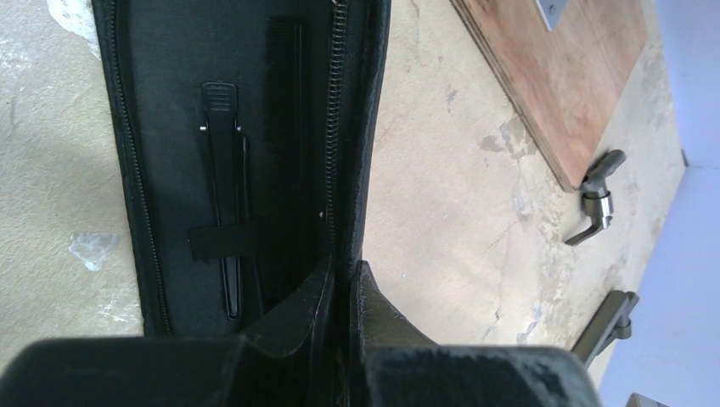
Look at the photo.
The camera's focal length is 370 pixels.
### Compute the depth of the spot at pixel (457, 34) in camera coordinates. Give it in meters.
Depth: 0.258 meters.

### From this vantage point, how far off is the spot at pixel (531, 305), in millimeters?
The camera is 409 millimeters from the spot at pixel (531, 305).

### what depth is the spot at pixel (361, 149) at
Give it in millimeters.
The camera is 140 millimeters from the spot at pixel (361, 149).

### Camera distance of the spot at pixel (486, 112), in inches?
Around 11.6 inches.

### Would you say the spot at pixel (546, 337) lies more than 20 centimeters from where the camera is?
Yes.

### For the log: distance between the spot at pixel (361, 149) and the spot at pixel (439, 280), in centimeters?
Around 19.0 centimeters, point to point.

